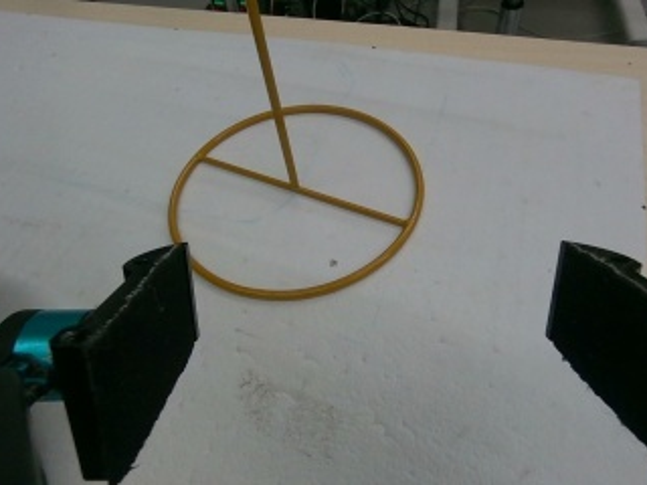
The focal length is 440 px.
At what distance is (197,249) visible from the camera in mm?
257

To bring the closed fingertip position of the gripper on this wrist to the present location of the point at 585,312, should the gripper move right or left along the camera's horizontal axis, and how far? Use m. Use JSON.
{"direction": "right", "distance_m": 0.042}

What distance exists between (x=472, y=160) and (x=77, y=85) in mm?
338

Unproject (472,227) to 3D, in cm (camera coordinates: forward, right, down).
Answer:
(24.7, 8.4, -0.9)

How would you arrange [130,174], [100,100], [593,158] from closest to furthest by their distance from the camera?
1. [593,158]
2. [130,174]
3. [100,100]

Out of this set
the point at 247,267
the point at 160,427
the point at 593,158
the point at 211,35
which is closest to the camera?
the point at 160,427

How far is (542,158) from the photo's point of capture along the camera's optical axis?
27.1cm

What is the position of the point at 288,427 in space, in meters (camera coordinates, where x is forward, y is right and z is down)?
(0.193, -0.015, 0.081)

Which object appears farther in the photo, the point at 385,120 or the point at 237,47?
the point at 237,47

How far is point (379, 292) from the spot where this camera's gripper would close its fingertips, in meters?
0.12

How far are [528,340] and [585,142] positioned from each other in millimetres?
147

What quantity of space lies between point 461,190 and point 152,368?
224 millimetres

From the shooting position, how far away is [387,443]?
0.18 metres

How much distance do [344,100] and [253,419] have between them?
0.23 metres

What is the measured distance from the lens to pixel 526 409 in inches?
7.38

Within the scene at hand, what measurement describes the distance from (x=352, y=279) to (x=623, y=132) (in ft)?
0.66

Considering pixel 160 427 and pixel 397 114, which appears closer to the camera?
pixel 160 427

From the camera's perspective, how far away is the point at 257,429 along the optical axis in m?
0.19

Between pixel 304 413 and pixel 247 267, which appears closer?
pixel 304 413

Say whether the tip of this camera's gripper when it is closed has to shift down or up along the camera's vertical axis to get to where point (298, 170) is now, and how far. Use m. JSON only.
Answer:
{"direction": "up", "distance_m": 0.053}

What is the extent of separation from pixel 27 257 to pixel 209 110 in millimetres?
161

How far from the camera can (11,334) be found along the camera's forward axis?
71 millimetres

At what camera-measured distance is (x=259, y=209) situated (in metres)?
0.27

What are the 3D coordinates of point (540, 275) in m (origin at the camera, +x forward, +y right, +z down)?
(0.224, 0.112, 0.017)

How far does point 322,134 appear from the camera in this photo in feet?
1.00

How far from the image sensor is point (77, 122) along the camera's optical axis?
349mm

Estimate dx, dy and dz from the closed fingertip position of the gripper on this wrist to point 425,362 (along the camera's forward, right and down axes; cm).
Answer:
(9.2, 3.8, 5.0)
